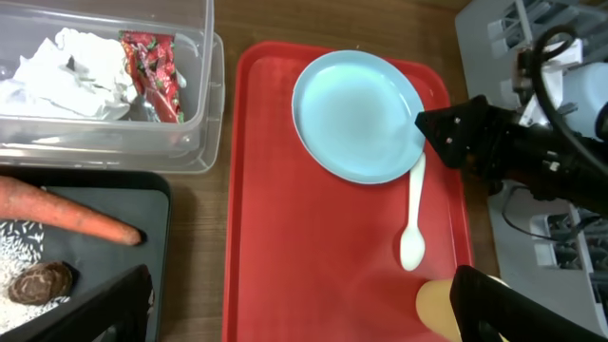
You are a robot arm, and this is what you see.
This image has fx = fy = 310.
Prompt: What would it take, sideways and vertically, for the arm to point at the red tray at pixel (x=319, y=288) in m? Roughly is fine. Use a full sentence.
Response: In its own frame, the gripper should go toward the red tray at pixel (x=319, y=288) by 0.02 m to the right and 0.20 m down.

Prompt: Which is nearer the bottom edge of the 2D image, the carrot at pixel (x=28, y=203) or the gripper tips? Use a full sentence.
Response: The gripper tips are closer to the bottom edge than the carrot at pixel (x=28, y=203).

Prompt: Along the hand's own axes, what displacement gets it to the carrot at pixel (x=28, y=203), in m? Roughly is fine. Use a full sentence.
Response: Shift 0.25 m to the left, 0.07 m down and 0.16 m forward.

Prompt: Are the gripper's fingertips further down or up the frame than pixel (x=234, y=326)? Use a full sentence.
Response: In the frame, the gripper's fingertips appear further up.

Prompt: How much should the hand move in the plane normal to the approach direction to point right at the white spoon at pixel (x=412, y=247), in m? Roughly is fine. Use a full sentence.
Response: It's 0.13 m to the right and 0.17 m down in the gripper's frame.

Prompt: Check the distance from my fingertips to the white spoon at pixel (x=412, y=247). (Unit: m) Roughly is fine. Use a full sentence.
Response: The straight-line distance between the gripper tips and the white spoon at pixel (x=412, y=247) is 0.31 m.

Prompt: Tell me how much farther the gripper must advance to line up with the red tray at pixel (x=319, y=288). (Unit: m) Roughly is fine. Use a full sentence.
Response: Ignoring sideways offset, the red tray at pixel (x=319, y=288) is ahead of the fingertips along the gripper's pointing direction by 0.18 m.

